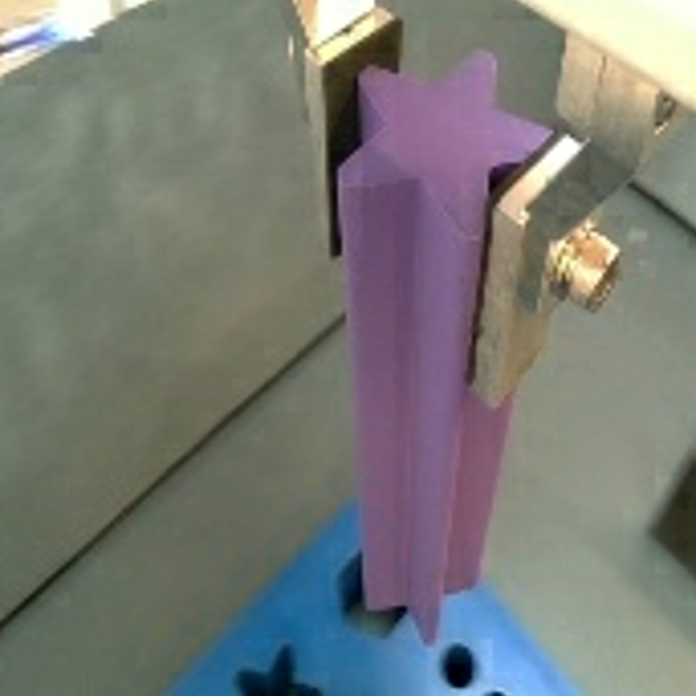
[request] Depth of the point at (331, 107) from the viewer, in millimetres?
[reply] 147
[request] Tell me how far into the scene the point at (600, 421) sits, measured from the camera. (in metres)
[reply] 0.464
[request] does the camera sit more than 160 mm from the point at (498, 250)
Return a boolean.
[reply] false
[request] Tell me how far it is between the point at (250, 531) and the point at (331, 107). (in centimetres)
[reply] 31.2
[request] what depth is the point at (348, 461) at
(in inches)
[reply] 17.7
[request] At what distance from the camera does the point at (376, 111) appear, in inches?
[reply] 5.7
